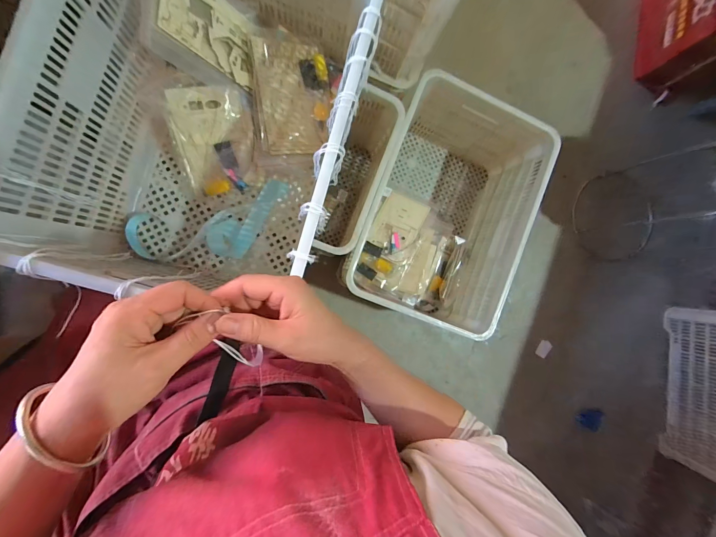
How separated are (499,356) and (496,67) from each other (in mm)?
1027

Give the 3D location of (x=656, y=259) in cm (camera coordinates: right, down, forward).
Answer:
(112.7, -3.4, 119.3)

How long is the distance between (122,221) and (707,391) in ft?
6.238

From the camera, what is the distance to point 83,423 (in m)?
0.215

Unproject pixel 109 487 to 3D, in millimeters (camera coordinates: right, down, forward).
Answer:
(-269, 237, 342)

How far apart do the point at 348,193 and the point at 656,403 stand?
4.809 ft

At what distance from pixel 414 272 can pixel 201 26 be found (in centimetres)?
74.8

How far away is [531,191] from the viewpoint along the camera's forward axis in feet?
2.907

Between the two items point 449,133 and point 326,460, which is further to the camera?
point 449,133

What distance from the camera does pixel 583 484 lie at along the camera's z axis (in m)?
1.283

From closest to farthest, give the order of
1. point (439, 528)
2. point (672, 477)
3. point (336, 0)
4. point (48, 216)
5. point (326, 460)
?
point (439, 528), point (326, 460), point (48, 216), point (336, 0), point (672, 477)

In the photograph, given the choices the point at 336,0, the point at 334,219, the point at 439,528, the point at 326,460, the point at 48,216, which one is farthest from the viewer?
the point at 334,219

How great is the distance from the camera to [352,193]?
1.096 metres

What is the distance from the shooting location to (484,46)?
1076mm

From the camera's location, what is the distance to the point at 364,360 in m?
0.323

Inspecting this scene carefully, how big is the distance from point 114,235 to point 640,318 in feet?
5.958

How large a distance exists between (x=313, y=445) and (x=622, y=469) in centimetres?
159.6

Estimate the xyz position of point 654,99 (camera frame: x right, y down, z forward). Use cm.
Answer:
(120.4, -68.5, 128.4)

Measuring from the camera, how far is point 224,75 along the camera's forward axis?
1.932 feet

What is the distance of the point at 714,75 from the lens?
3.973 feet

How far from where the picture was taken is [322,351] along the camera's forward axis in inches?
11.87

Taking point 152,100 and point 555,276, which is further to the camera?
point 555,276

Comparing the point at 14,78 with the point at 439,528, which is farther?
the point at 14,78
